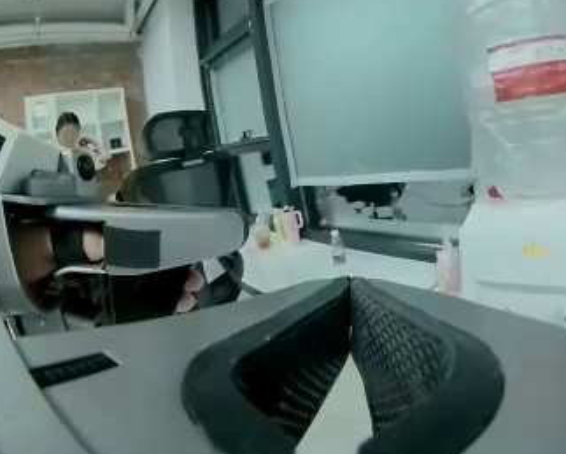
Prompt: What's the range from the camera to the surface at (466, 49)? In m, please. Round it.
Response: 0.33 metres.

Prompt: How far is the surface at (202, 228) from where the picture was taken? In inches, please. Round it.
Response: 6 inches.

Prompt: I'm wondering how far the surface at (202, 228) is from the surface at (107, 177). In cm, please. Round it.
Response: 323 centimetres.

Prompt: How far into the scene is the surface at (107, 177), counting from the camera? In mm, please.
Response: 2741 millimetres.

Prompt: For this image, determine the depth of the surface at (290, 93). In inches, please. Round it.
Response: 59 inches.

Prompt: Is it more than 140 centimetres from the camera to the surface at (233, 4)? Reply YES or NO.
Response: YES.

